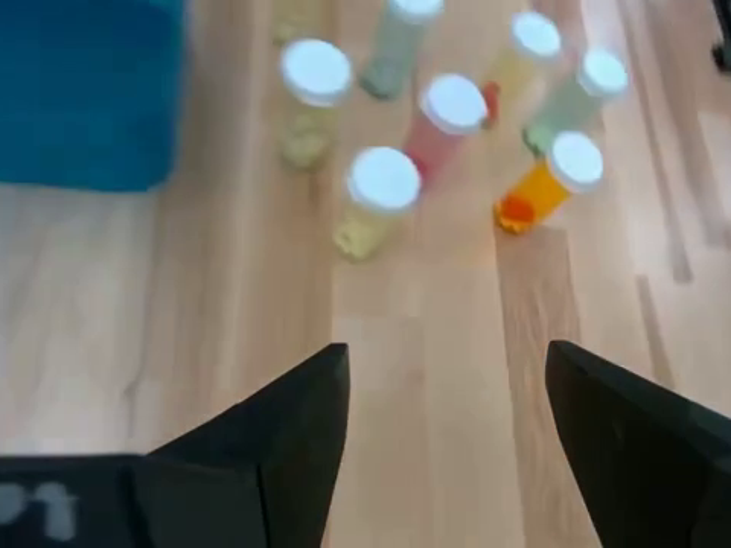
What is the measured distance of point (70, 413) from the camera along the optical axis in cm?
19.4

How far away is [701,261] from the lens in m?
0.296

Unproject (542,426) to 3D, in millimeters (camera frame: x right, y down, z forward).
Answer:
(88, 75, 235)

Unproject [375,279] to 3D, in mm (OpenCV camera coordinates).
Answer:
(5, 3, 240)

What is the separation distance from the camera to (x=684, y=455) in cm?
5.8

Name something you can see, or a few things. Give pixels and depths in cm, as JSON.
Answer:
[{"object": "basket", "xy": [41, 92], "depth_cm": 23.5}, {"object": "bottles", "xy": [442, 113], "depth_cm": 20.8}]

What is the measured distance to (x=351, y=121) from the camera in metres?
0.269

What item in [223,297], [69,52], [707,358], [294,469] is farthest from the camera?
[707,358]

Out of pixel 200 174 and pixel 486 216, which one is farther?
pixel 486 216

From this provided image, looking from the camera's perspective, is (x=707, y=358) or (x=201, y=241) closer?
(x=201, y=241)

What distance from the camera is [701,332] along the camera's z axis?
0.278 m

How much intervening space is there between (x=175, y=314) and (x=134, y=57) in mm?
133

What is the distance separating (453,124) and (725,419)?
0.166 metres

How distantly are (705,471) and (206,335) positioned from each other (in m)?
0.195

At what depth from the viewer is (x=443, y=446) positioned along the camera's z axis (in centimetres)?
22.2

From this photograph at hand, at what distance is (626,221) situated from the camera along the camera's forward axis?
289 mm

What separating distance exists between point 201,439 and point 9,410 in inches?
6.58

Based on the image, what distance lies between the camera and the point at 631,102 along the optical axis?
327 millimetres
